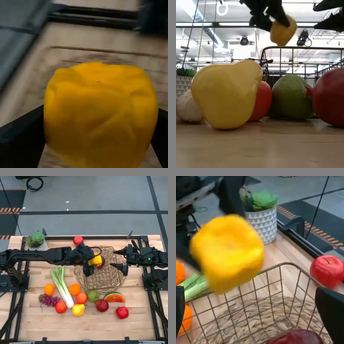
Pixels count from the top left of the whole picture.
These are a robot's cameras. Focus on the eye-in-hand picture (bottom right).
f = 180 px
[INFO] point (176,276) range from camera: 48.3 centimetres.
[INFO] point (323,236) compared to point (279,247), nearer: Point (279,247).
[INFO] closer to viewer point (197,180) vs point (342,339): Point (342,339).
